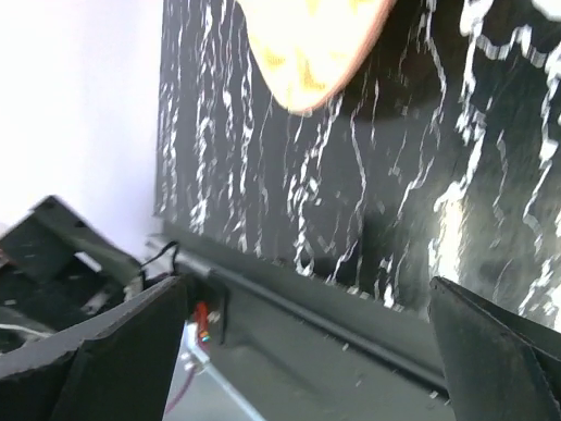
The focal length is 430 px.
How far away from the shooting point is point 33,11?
73.0cm

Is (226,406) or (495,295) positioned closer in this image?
(495,295)

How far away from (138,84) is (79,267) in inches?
20.96

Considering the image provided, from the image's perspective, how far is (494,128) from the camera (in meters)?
0.221

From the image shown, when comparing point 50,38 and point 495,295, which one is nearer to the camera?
point 495,295

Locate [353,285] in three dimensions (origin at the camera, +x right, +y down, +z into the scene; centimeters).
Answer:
(5.5, 5.7, 31.6)

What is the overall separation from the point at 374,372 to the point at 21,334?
256 millimetres

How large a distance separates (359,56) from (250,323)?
0.998 feet

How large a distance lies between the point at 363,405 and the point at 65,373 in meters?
0.264

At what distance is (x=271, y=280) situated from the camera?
427 millimetres

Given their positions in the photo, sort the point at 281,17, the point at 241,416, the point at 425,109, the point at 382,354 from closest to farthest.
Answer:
the point at 425,109 → the point at 382,354 → the point at 281,17 → the point at 241,416

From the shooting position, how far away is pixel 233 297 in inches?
19.55

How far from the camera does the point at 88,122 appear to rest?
78.1 centimetres

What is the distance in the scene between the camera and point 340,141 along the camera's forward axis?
0.336 metres

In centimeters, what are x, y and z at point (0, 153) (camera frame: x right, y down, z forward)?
(-45.6, -9.1, 72.6)

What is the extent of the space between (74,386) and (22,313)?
0.278 metres

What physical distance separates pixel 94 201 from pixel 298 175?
0.544 metres

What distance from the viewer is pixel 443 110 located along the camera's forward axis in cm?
25.1

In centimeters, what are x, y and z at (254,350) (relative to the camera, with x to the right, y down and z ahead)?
(-2.7, 14.9, 44.6)

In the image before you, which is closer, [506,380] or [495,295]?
[506,380]

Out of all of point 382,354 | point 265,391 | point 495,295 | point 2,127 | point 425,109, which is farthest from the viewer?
point 2,127

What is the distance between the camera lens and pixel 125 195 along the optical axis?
0.822 m

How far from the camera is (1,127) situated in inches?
28.51
